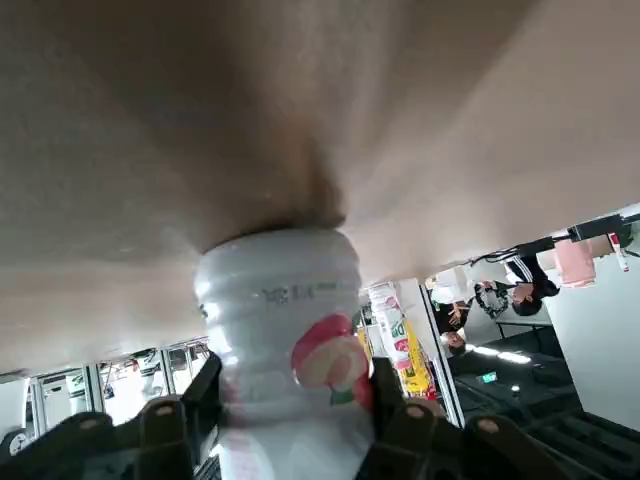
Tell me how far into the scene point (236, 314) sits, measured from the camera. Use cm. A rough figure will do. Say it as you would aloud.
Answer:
twelve centimetres
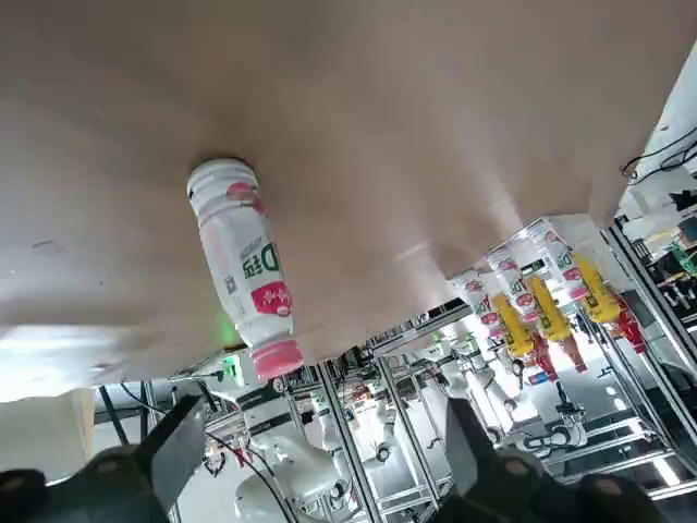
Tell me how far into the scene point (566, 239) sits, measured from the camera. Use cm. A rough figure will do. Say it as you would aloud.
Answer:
ninety-nine centimetres
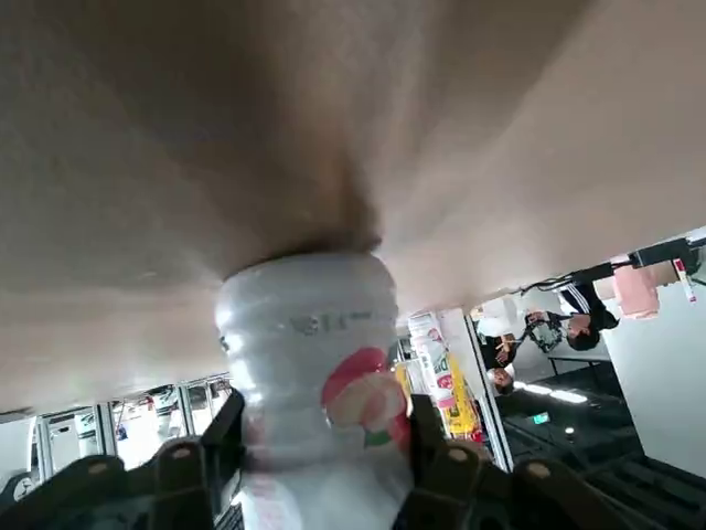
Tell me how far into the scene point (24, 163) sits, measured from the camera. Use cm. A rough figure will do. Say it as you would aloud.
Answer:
six centimetres
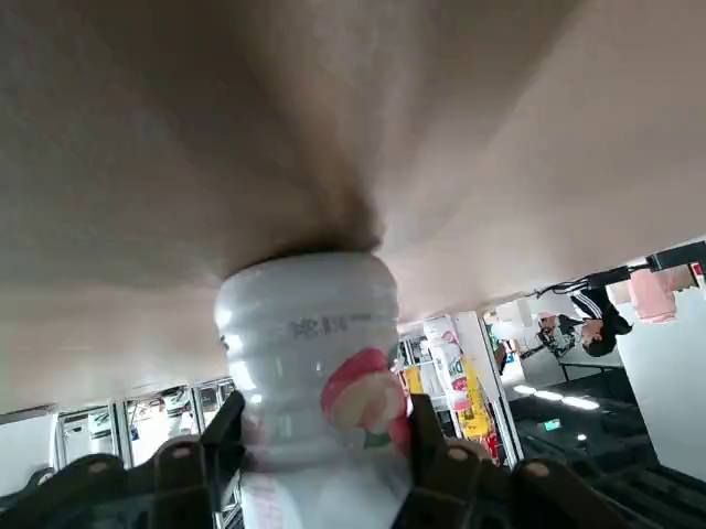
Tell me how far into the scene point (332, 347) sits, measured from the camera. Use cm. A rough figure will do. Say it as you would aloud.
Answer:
eleven centimetres
